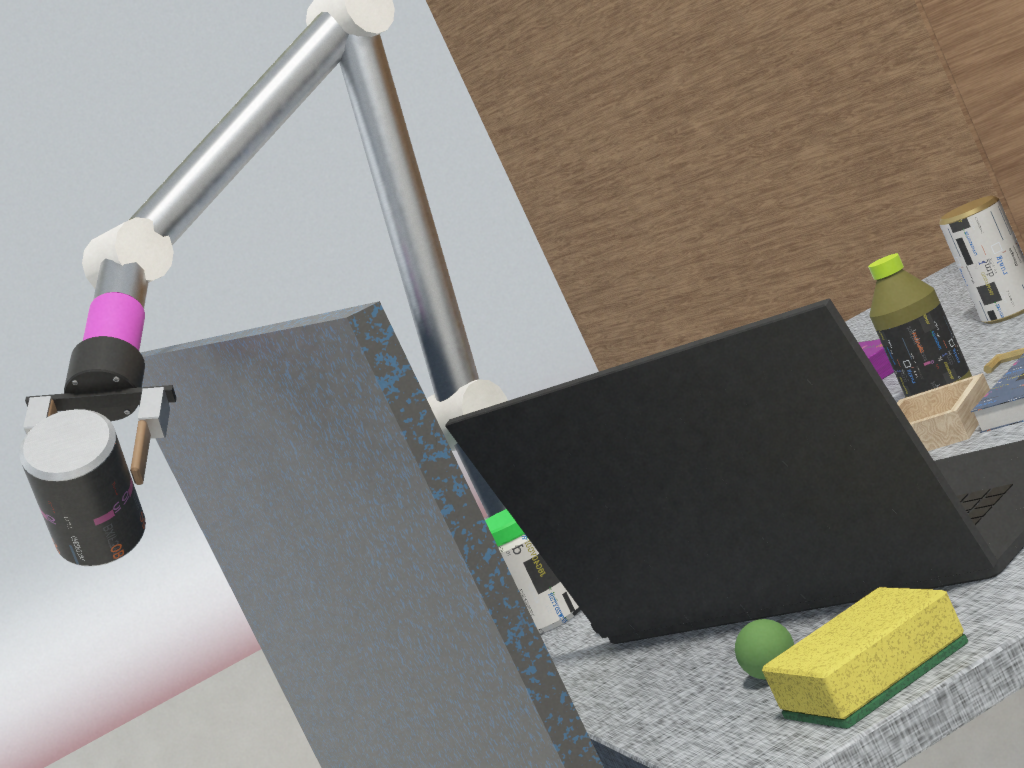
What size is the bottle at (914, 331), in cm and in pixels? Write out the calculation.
Real size ≈ 13.0 cm
Edge pixels: (882, 258), (938, 386)
Size in the image = √((938 - 882)² + (386 - 258)²) = 140 px
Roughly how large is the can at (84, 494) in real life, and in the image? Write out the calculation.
Real size ≈ 12.6 cm
Edge pixels: (56, 413), (108, 562)
Size in the image = √((108 - 56)² + (562 - 413)²) = 158 px
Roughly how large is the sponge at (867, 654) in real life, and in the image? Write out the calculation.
Real size ≈ 12.4 cm
Edge pixels: (782, 713), (949, 599)
Size in the image = √((949 - 782)² + (713 - 599)²) = 202 px
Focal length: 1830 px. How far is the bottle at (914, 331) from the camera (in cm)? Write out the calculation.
Depth = focal length × real size / size in the image = 1830 × 13.0 / 140 = 169.9 cm
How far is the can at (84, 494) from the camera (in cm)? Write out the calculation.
Depth = focal length × real size / size in the image = 1830 × 12.6 / 158 = 145.9 cm
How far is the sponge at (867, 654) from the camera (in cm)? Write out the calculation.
Depth = focal length × real size / size in the image = 1830 × 12.4 / 202 = 112.3 cm
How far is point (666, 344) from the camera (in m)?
6.386
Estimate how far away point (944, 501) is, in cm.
119.4
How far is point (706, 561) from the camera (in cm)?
134.1
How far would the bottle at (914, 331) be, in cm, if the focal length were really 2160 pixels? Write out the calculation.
Depth = focal length × real size / size in the image = 2160 × 13.0 / 140 = 200.6 cm
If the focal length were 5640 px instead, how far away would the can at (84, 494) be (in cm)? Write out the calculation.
Depth = focal length × real size / size in the image = 5640 × 12.6 / 158 = 449.8 cm
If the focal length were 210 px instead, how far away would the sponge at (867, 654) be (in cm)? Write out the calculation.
Depth = focal length × real size / size in the image = 210 × 12.4 / 202 = 12.9 cm
